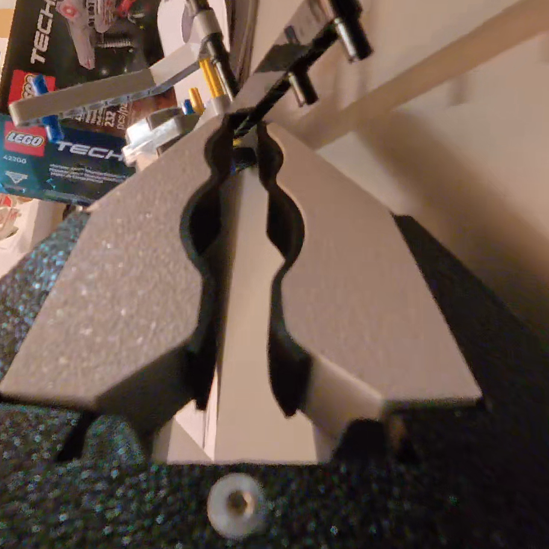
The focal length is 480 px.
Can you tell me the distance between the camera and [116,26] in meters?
0.354

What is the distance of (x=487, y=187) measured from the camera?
0.348 ft

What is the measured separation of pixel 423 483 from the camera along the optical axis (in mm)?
59

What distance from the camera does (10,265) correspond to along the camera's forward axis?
17.32 inches

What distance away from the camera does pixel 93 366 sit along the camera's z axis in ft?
0.231

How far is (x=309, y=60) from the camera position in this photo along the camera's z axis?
3.98 inches

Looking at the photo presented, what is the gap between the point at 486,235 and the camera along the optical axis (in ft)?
0.348

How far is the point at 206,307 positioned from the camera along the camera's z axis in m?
0.079

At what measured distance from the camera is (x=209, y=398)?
255 mm
